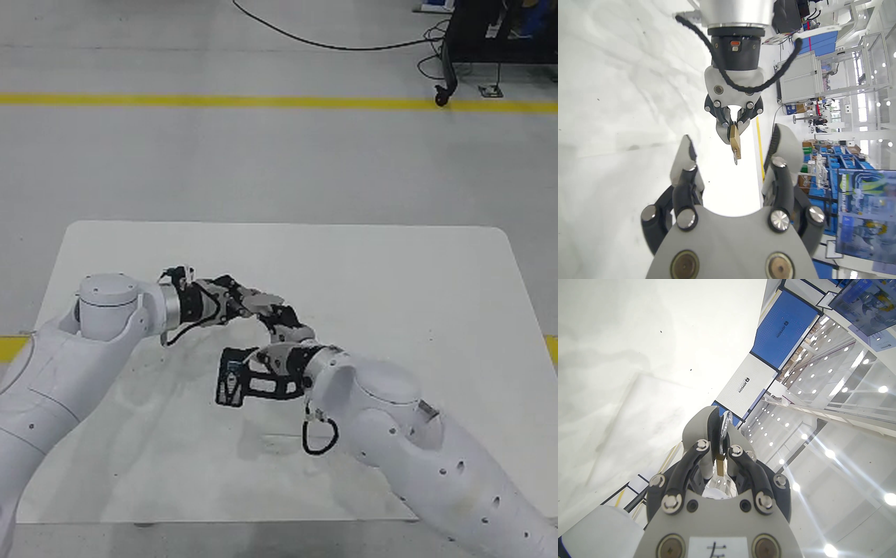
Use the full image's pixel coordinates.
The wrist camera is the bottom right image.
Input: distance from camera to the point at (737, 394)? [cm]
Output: Somewhere near 332.8 cm.
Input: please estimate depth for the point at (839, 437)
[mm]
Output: That's 4898 mm.
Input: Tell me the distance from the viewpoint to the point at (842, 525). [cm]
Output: That's 385.7 cm.
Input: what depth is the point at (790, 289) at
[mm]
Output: The camera is 2520 mm from the point at (790, 289).
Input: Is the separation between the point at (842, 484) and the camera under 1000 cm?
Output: yes
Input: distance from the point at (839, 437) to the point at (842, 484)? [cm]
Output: Looks like 177.1 cm.
